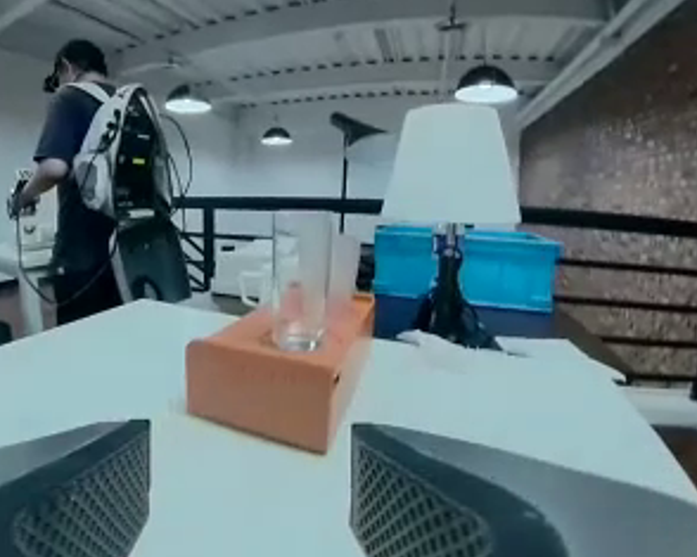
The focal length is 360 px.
Is the surface at [304, 297] less than 0.2 meters out from the lens?
a: No
b: Yes
a
I want the one farther from the camera, the surface at [181, 328] or the surface at [382, 55].
a: the surface at [181, 328]
b: the surface at [382, 55]
b
i need the depth for the surface at [503, 86]
a: 2.72 meters
b: 4.03 meters
a
Guess how far the surface at [3, 13] is from the lens.
a: 1.66 meters
b: 2.82 meters
a
Distance of the surface at [126, 439] from the lens?
a: 0.09 meters
b: 0.04 meters
a
What is the distance between the camera and the surface at [48, 39]?
a: 2.51 meters
b: 4.06 meters
a
Any idea how far the surface at [126, 439] is from the surface at [304, 297]?
a: 0.39 meters
b: 0.95 meters
c: 0.61 meters
d: 0.25 meters
d
